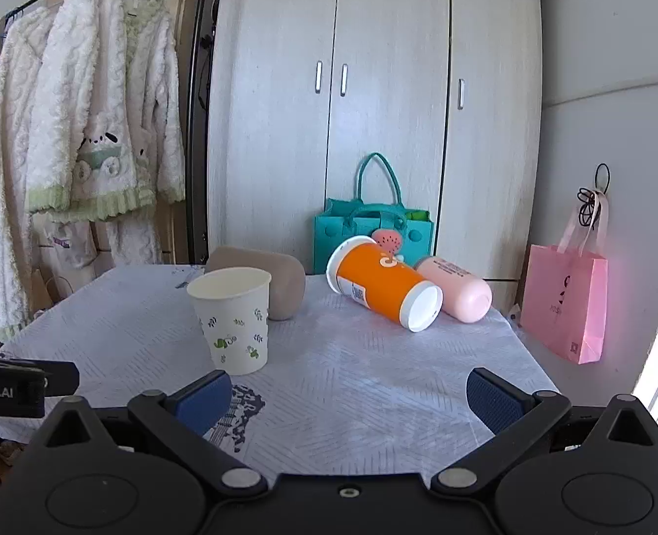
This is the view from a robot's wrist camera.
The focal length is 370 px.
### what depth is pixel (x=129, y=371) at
Looks like 0.284 m.

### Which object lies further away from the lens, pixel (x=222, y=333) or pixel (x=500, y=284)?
Probably pixel (x=500, y=284).

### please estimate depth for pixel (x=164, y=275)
Maybe 0.519 m.

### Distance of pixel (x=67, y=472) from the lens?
It's about 0.045 m away.

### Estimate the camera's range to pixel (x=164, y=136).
0.901 m or so.

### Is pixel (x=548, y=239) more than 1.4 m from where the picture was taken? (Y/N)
N

